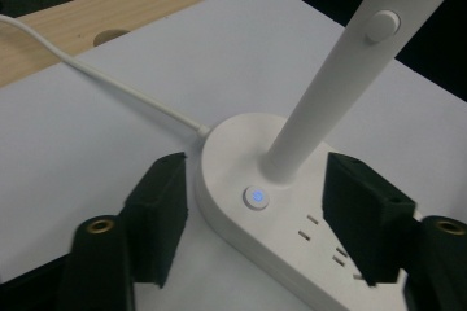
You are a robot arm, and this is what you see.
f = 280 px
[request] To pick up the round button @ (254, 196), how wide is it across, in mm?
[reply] 15 mm.
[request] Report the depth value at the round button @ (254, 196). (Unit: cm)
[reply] 17 cm.
